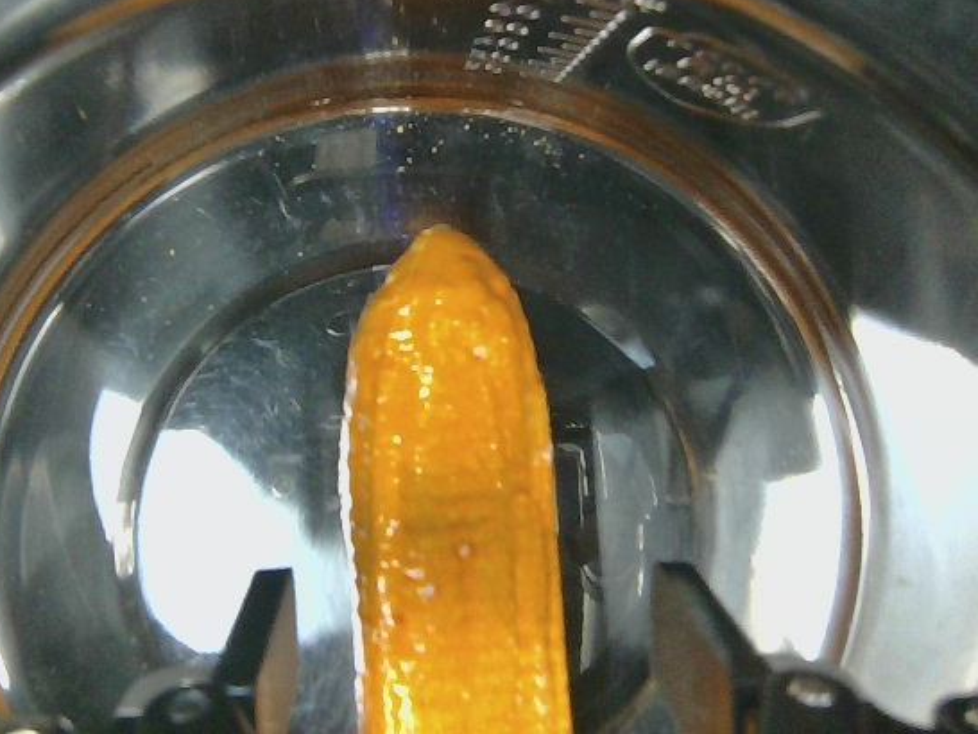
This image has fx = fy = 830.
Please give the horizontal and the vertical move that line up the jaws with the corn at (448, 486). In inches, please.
0.2 inches left, 1.1 inches up
